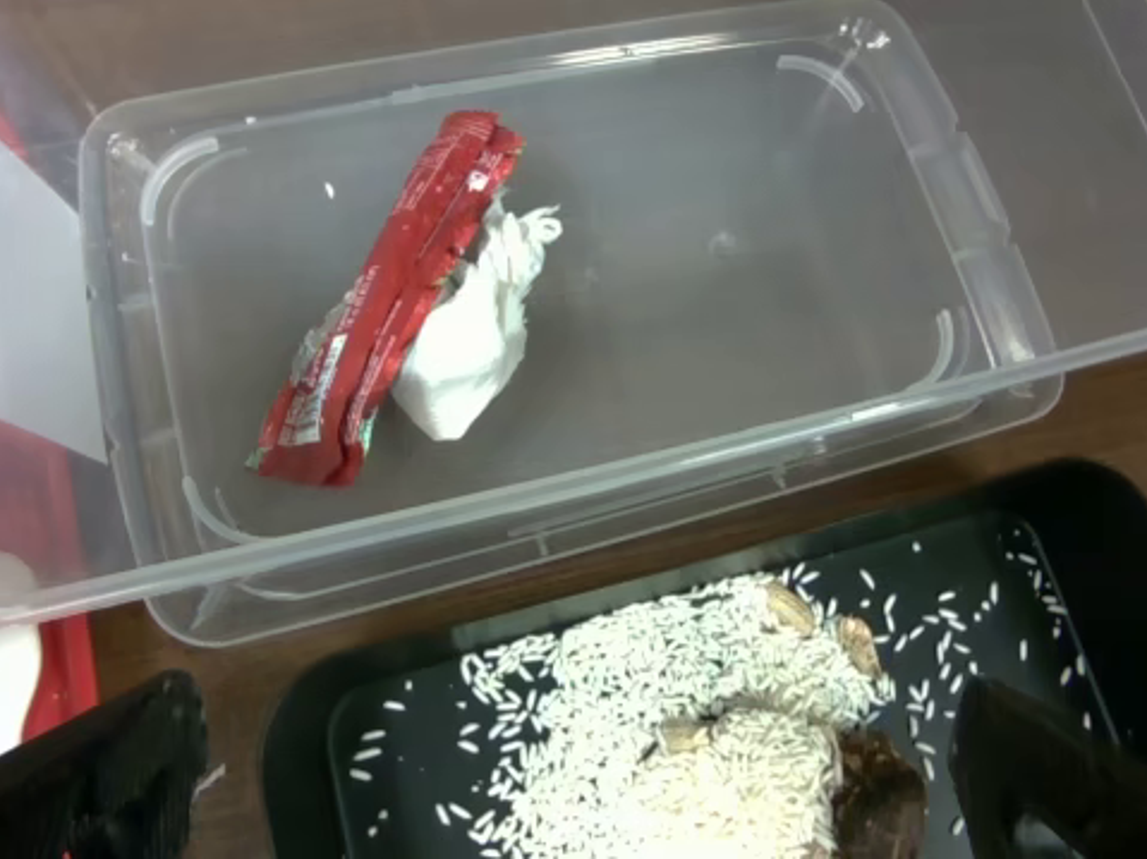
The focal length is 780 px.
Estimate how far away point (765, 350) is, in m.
0.276
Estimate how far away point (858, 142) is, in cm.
30.3
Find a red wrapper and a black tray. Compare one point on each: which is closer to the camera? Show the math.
Red wrapper: at (348, 364), depth ~ 21.1 cm
Black tray: at (1054, 527), depth ~ 26.3 cm
Depths: 21.1 < 26.3
Answer: red wrapper
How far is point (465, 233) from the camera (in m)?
0.235
